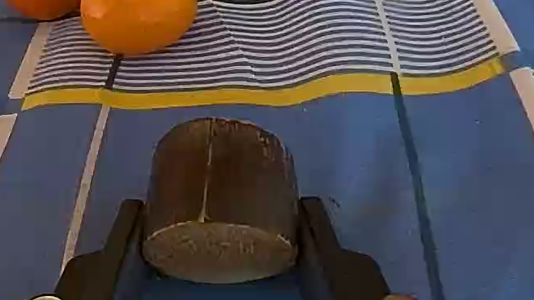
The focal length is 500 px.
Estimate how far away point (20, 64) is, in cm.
18.2
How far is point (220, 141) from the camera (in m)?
0.108
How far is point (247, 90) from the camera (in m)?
0.154
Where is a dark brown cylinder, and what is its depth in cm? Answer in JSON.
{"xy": [220, 200], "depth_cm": 9.8}
